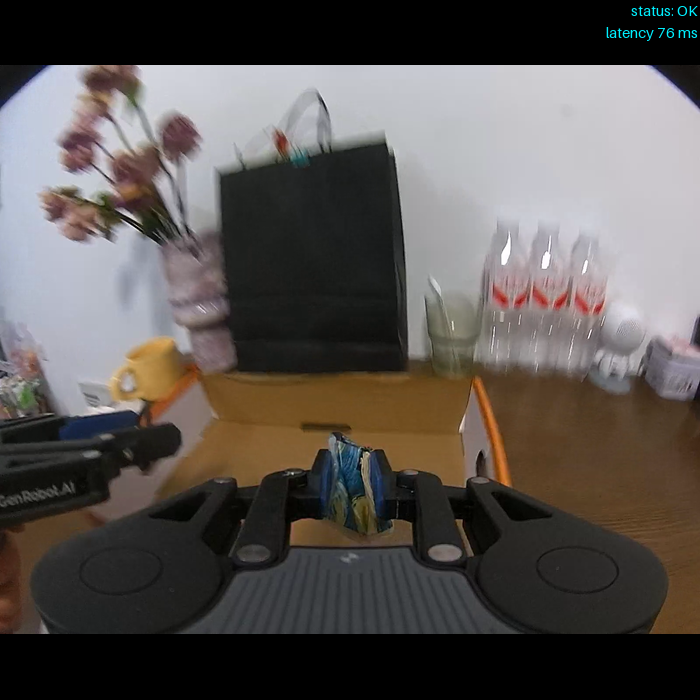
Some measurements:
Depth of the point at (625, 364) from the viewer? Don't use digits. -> Thirty-seven centimetres.
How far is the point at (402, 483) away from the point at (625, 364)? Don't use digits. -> Fifty centimetres.
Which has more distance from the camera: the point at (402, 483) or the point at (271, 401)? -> The point at (271, 401).
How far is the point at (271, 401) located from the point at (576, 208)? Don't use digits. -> Fifty-one centimetres.
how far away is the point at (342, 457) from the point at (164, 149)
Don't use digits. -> Forty-five centimetres.
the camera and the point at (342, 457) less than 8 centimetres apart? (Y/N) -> N.
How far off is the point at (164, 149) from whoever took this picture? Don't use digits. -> Thirty centimetres.
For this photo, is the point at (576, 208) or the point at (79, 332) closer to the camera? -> The point at (576, 208).
